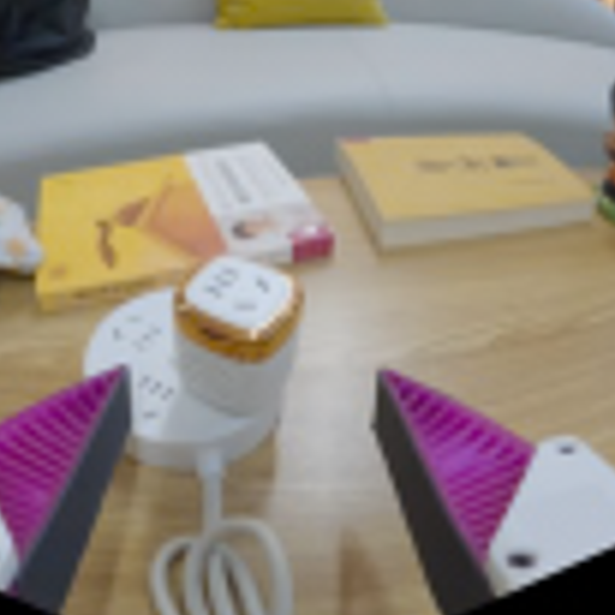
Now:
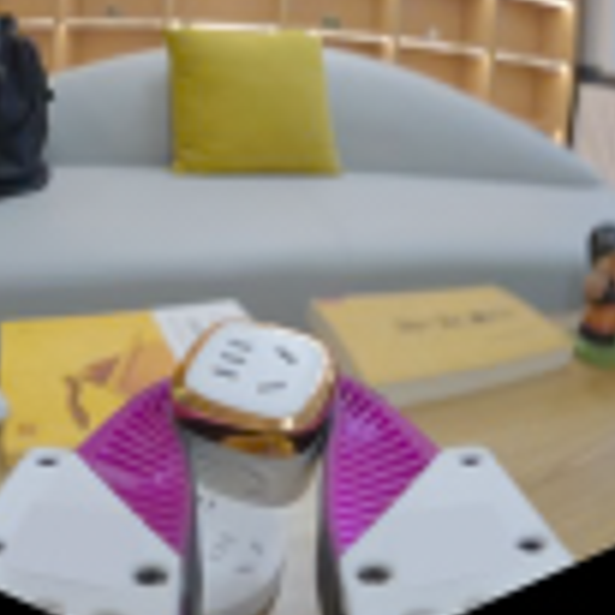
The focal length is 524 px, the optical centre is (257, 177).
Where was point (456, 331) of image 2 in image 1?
[477, 174]
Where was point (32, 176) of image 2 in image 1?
[77, 43]
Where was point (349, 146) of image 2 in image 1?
out of view
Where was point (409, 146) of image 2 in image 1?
out of view
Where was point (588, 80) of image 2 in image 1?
out of view
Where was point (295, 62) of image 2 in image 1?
out of view
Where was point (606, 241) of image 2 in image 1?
out of view
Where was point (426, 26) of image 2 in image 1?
out of view
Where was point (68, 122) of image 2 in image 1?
out of view
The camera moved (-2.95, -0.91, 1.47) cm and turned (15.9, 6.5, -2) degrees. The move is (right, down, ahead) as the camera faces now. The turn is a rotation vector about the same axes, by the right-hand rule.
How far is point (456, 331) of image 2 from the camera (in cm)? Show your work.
Same point in image 1: (477, 174)
Lens distortion: too large to triangulate
Depth by eye ≈ 39.3 cm
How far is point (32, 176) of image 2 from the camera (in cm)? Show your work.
Same point in image 1: (77, 43)
Lens distortion: too large to triangulate
Depth by eye ≈ 92.3 cm
